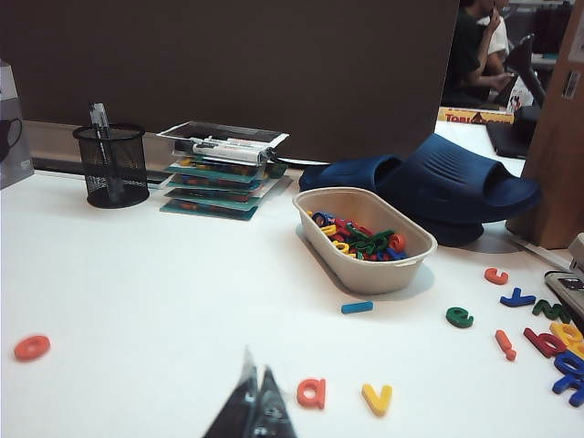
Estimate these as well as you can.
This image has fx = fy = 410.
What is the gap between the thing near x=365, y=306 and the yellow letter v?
88 mm
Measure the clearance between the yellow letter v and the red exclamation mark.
113 mm
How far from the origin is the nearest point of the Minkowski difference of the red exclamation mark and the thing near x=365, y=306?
108 mm
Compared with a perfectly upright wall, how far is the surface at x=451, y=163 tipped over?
63°
